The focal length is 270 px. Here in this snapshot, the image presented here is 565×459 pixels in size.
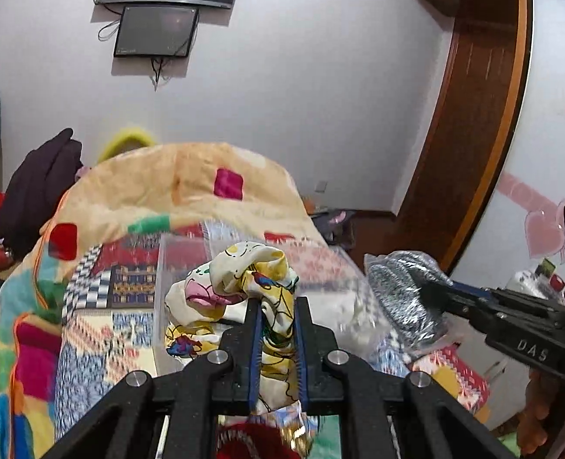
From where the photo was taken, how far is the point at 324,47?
1356 millimetres

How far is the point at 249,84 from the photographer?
134.8 centimetres

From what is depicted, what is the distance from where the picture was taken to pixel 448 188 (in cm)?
179.7

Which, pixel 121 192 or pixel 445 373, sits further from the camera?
pixel 121 192

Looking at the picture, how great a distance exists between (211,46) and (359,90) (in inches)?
39.95

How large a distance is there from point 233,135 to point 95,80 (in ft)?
2.905

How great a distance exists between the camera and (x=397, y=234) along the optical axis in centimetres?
214.5

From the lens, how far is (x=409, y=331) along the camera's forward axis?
17.4cm

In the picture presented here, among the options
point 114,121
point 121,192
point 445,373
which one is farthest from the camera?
point 114,121

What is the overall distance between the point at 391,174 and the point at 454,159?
1.920ft

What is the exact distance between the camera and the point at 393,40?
1.456 m

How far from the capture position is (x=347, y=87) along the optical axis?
5.147 feet

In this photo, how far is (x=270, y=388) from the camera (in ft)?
0.312

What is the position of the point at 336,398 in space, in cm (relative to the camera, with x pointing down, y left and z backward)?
(4.6, -1.5, -6.2)

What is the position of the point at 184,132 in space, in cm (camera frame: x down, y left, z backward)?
(-54.8, 54.8, -135.8)

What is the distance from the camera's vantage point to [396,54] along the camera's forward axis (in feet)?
5.022

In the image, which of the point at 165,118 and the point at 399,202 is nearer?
the point at 165,118

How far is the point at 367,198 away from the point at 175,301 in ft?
7.306

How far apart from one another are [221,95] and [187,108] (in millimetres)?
202

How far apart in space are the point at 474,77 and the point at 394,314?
2245 mm

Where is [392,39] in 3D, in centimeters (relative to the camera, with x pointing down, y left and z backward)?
(-138.5, -79.9, -144.8)

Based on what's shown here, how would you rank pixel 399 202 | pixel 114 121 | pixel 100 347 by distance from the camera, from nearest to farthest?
pixel 100 347
pixel 114 121
pixel 399 202

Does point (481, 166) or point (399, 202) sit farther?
point (399, 202)
